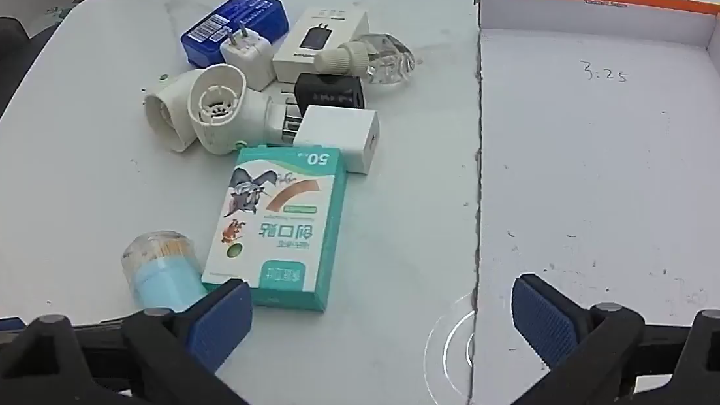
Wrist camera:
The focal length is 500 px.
> How wide does the hand have to open to take the bandage box near (281, 206)?
(1) 0.126 m
(2) 0.071 m
(2) 0.071 m
> For the white power adapter box near (321, 29) and the bandage box near (281, 206), which is farther from the camera?
(1) the bandage box
(2) the white power adapter box
(2) the white power adapter box
> What distance separates the orange-rimmed white tray near (644, 176) from the camera?
(1) 0.292 m
(2) 0.554 m
(1) 0.292 m
